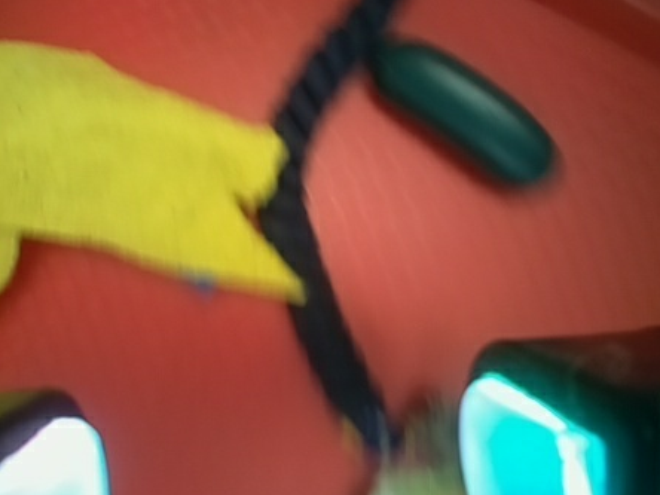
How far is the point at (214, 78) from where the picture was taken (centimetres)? 17 centimeters
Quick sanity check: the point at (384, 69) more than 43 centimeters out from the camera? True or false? false
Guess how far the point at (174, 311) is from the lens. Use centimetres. 17 centimeters
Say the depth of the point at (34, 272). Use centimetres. 17 centimeters
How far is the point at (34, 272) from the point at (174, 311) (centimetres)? 5 centimeters
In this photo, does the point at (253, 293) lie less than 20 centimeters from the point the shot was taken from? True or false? true
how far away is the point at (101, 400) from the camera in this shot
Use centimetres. 17 centimeters
